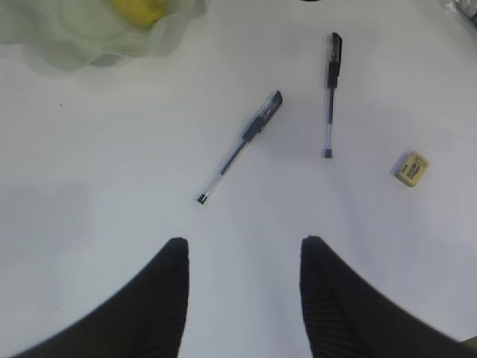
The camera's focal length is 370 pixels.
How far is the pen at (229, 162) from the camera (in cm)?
41.1
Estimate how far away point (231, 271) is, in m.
0.366
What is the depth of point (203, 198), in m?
0.375
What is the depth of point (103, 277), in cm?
35.4
